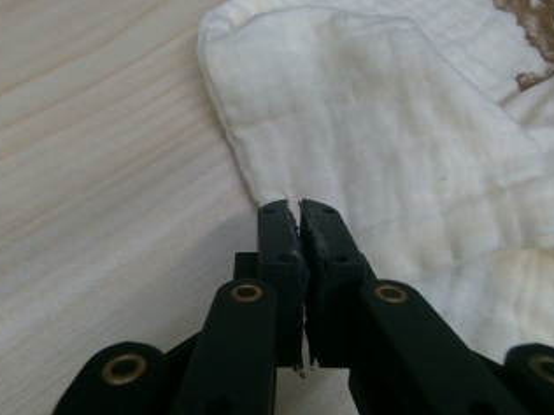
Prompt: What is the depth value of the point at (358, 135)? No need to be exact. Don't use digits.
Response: ten centimetres

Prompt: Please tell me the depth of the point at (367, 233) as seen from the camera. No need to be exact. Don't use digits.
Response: ten centimetres

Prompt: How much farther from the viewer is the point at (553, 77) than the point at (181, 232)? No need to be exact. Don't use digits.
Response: four centimetres

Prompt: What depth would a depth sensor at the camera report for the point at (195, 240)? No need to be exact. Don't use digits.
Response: eleven centimetres

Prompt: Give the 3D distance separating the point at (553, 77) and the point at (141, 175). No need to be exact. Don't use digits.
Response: sixteen centimetres

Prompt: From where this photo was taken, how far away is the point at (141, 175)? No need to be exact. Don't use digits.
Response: twelve centimetres

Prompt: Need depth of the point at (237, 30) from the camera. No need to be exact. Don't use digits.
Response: eleven centimetres

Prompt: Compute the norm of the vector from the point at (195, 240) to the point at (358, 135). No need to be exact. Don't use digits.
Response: six centimetres

